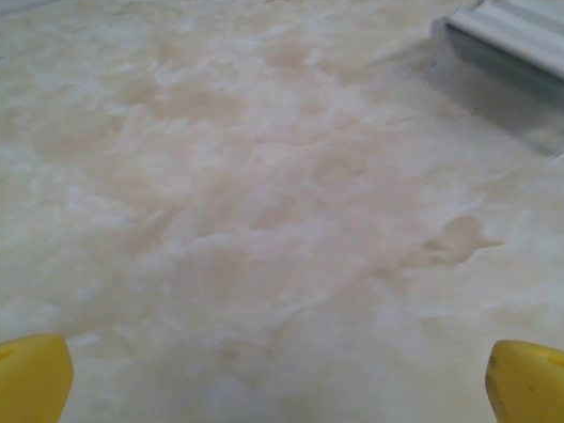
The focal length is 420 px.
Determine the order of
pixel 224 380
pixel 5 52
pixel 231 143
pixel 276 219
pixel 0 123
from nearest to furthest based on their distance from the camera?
pixel 224 380
pixel 276 219
pixel 231 143
pixel 0 123
pixel 5 52

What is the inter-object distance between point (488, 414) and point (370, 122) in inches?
7.95

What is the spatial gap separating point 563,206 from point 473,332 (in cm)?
10.7

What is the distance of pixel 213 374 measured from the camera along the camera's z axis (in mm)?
217

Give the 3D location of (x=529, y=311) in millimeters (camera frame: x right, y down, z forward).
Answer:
(131, 53, 224)

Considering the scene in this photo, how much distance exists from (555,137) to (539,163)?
0.090 feet

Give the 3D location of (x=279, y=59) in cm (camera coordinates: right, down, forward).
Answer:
(-0.2, -13.4, 36.7)

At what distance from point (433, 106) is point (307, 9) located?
177 mm

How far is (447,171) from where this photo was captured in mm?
282

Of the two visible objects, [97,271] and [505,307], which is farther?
[97,271]

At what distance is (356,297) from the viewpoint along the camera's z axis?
235 mm

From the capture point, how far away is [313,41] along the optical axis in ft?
1.24

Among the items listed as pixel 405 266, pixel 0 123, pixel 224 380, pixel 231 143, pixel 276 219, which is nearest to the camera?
pixel 224 380

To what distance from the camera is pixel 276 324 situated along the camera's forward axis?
0.23 meters

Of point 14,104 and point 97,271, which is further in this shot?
point 14,104

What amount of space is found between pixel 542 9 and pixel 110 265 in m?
0.33

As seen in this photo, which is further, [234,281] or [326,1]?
[326,1]

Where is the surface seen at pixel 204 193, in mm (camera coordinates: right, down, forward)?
(-53, -12, 286)

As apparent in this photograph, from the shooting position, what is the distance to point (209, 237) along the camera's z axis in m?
0.27

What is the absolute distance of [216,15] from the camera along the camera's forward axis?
417mm

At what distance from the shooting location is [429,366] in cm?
21.1

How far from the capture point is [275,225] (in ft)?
0.87

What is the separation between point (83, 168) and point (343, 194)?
0.626ft
